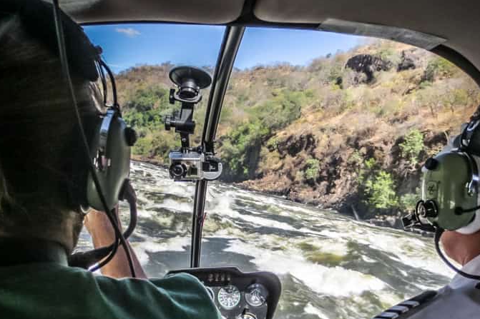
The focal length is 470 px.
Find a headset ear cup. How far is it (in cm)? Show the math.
Pixel: (109, 159)
Edges: (101, 210), (118, 108)
Span in the image = sqrt((118 - 101)**2 + (210 - 108)**2) = 103 px
True span ~ 10.3 cm
Depth = focal length * true span / span in the image = 470 * 10.3 / 103 = 47.0 cm
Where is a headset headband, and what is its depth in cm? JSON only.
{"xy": [28, 18], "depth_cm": 41.1}
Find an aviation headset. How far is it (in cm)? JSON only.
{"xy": [81, 66], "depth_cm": 44.4}
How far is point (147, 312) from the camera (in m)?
0.393
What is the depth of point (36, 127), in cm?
39.0
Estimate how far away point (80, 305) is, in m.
0.370
